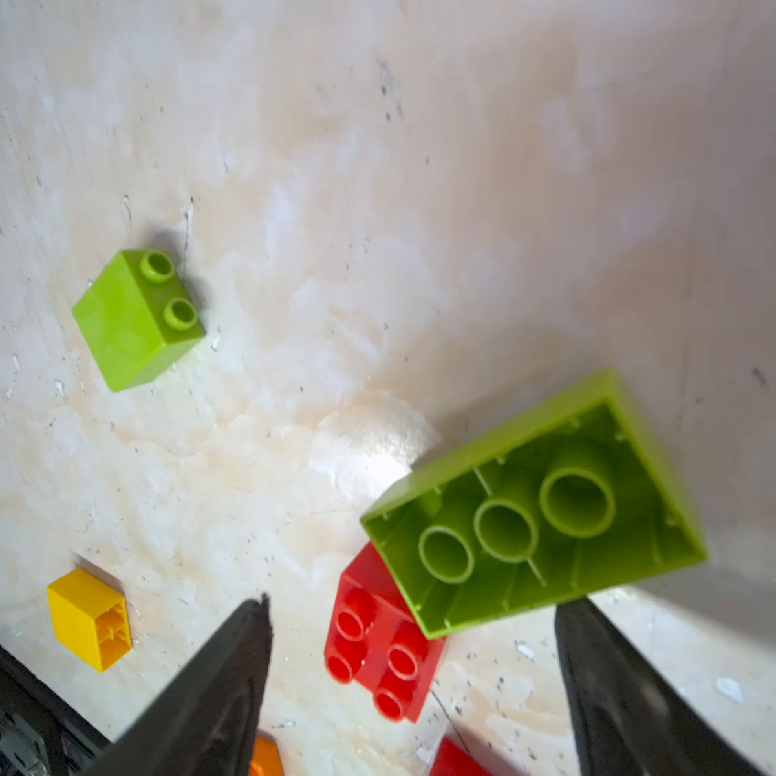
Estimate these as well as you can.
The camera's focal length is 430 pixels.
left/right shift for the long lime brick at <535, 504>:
right by 24 mm
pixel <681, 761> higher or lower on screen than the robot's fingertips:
lower
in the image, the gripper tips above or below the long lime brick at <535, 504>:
below
